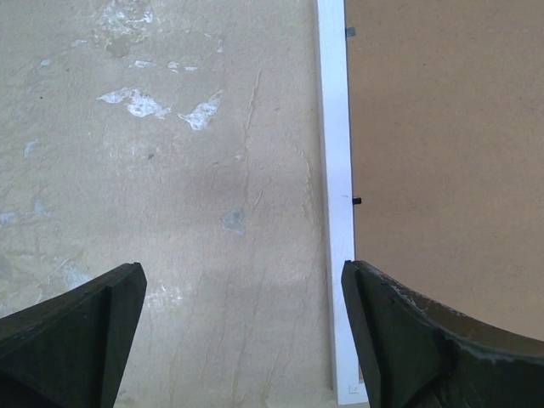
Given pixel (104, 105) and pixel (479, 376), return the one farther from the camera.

pixel (104, 105)

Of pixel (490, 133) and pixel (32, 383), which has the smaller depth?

pixel (32, 383)

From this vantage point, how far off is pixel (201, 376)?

9.9 inches

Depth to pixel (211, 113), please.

8.8 inches

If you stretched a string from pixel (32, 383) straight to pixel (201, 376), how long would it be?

7.7 inches

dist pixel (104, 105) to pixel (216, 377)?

7.6 inches

